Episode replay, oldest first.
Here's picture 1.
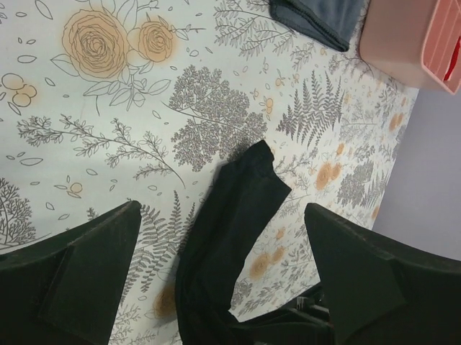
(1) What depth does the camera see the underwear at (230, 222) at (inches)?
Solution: 11.1 inches.
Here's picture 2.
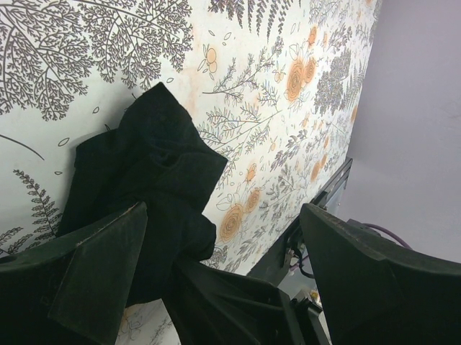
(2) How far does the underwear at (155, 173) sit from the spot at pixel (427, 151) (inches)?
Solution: 26.7 inches.
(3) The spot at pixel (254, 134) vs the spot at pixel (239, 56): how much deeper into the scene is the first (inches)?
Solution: 2.2 inches.
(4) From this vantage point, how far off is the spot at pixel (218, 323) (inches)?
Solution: 6.1 inches.
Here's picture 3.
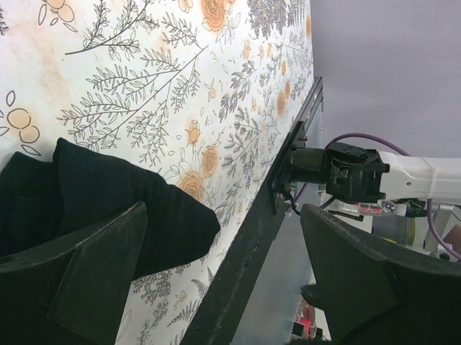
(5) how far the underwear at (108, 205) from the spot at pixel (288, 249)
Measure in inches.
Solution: 19.4 inches.
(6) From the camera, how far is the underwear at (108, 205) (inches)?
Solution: 5.4 inches.
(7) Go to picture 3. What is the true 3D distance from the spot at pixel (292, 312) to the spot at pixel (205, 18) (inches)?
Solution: 26.4 inches.
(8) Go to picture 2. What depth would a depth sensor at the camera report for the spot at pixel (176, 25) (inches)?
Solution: 6.3 inches.
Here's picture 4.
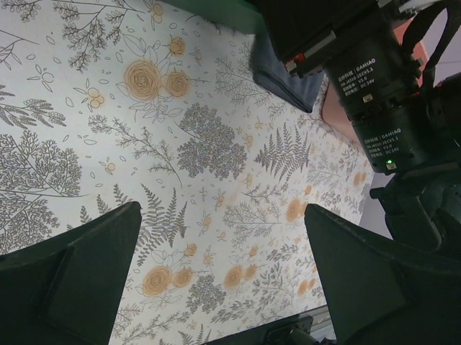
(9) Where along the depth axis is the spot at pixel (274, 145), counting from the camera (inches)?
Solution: 17.8 inches.
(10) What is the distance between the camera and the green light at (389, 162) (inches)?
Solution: 8.7 inches.
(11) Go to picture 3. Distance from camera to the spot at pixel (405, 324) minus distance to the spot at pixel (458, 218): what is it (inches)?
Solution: -26.5 inches.
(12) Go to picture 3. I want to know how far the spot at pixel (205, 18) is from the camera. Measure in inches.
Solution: 9.6 inches.
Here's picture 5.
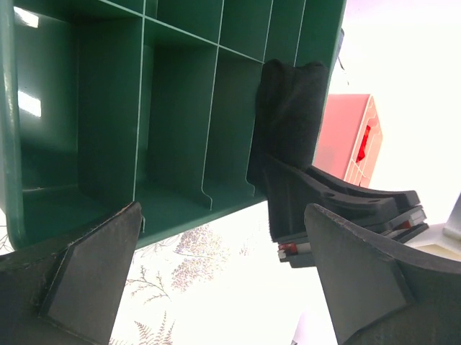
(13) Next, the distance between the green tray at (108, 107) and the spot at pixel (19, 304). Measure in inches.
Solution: 5.0 inches.
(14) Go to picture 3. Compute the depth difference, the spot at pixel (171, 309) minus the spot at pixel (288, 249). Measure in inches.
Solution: -13.1 inches.
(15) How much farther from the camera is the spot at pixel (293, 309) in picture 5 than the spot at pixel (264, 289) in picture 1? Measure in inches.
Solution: 13.2 inches.
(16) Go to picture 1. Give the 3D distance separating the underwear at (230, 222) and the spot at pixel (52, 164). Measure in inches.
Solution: 6.5 inches.
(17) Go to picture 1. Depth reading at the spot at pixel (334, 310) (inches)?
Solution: 4.4 inches.
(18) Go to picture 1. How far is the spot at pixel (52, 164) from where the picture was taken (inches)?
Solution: 6.9 inches.
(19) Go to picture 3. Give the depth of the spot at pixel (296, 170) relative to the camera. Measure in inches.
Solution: 18.9 inches.
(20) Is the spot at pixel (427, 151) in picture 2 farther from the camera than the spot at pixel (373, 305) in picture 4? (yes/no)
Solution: Yes.
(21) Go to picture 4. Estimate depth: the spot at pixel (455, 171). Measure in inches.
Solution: 8.0 inches.
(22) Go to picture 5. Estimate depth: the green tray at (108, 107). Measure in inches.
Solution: 6.5 inches.
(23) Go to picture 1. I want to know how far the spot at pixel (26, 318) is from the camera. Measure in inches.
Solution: 2.6 inches.
